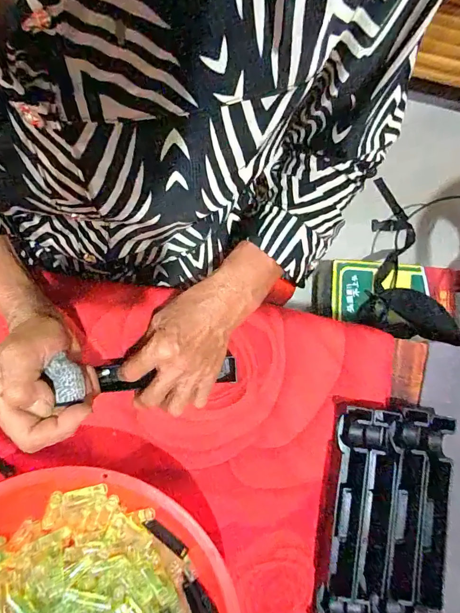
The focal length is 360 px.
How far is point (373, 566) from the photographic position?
1.049ft

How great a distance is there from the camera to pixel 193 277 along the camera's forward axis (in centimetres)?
40.9

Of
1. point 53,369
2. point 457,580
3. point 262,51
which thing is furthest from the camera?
point 457,580

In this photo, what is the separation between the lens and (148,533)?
313 millimetres

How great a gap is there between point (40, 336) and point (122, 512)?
6.90 inches

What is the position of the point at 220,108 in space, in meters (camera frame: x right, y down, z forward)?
(-0.006, -0.108, 0.200)

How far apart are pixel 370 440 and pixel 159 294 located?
0.244 meters

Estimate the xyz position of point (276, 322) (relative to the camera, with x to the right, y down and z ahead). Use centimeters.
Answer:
(4.6, 1.6, 36.3)

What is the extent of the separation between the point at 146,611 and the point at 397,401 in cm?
28.9

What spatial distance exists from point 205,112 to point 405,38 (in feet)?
0.423

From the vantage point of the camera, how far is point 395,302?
2.630ft

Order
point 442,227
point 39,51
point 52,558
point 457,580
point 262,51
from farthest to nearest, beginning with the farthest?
point 442,227 → point 457,580 → point 52,558 → point 262,51 → point 39,51

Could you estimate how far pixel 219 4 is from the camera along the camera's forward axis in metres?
0.158

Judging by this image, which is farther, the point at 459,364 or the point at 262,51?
the point at 459,364

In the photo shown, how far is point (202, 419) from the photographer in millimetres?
351

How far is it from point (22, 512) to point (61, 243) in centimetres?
23.5

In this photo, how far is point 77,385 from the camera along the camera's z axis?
0.857ft

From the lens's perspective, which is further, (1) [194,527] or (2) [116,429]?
(2) [116,429]

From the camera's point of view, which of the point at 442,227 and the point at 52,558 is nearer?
the point at 52,558

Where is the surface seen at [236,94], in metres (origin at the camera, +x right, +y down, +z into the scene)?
(0.003, -0.113, 0.196)

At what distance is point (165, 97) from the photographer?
0.608 ft

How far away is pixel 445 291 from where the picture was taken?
0.820 meters

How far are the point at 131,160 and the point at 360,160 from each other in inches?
8.10
